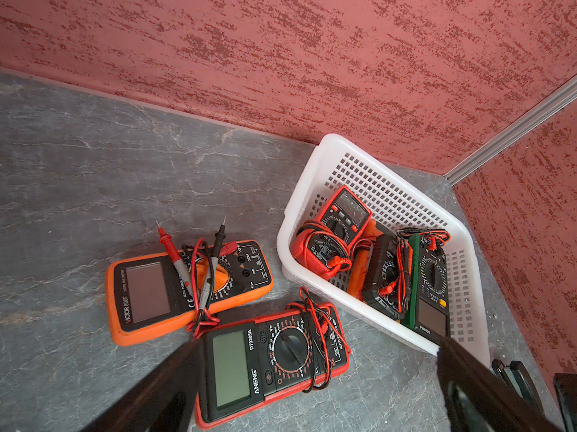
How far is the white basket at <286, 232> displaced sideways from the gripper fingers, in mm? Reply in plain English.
The side offset from the fingertips to the white basket at <286, 232> works out to 38 millimeters to the left.

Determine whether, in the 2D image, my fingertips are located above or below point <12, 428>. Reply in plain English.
The fingertips appear above point <12, 428> in the 2D image.

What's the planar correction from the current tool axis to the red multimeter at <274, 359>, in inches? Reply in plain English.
In the gripper's own frame, pointing the fingers straight at the red multimeter at <274, 359> calls for a shift of 2.0 inches to the left and 7.3 inches down.

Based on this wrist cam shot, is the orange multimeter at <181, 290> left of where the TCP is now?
Yes

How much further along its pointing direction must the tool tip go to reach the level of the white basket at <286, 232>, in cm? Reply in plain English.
Projected onto the approach axis, the distance from the fingertips to the white basket at <286, 232> comes to 18.6 centimeters.

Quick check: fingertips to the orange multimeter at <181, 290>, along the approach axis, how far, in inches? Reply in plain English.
The gripper's remaining advance to be level with the orange multimeter at <181, 290> is 5.4 inches.

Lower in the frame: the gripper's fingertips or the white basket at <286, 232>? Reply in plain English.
The gripper's fingertips are lower in the frame.

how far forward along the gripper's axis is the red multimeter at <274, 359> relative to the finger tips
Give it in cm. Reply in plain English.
Projected onto the approach axis, the distance from the fingertips to the red multimeter at <274, 359> comes to 12.1 centimeters.

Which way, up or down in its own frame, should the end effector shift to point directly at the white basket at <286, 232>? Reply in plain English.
To aim directly at the white basket at <286, 232>, the end effector must shift, in its own frame, down.

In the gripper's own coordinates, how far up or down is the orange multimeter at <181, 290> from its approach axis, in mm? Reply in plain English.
The up/down move of the end effector in its own frame that lines it up with the orange multimeter at <181, 290> is 100 millimeters down.

